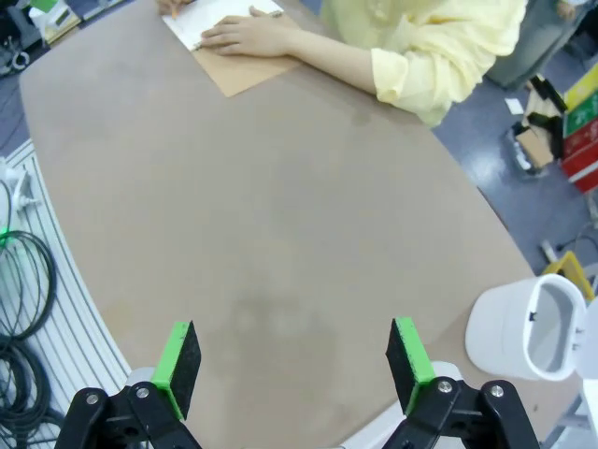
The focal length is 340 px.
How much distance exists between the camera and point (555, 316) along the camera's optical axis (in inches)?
15.60

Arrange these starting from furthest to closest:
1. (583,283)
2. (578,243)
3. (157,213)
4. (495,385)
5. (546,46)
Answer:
1. (578,243)
2. (546,46)
3. (583,283)
4. (157,213)
5. (495,385)

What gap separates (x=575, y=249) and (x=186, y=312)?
7.048 ft

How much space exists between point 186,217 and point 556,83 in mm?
2934

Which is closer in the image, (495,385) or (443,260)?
(495,385)

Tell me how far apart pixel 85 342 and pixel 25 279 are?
195 mm

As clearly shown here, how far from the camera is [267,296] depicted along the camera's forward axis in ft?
1.44

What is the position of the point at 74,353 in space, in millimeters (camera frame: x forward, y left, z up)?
(506, 418, -223)

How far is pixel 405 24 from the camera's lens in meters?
0.50

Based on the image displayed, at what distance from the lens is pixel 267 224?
464 mm

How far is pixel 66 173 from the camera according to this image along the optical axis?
1.479 ft

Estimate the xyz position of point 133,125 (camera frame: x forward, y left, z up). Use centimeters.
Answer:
(48.4, 26.7, 17.3)

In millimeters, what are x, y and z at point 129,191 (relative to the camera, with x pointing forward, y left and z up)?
(455, 250, 61)

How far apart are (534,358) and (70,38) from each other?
105.8cm

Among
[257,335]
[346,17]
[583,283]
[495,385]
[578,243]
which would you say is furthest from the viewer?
[578,243]

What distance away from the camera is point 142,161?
47.0 cm

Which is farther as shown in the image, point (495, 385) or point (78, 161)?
point (78, 161)

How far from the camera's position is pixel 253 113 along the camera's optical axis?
509 millimetres

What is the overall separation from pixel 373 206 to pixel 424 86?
20.9cm

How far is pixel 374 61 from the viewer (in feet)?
1.58

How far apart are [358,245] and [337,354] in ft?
0.50

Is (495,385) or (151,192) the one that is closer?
(495,385)

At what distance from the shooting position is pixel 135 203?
452mm
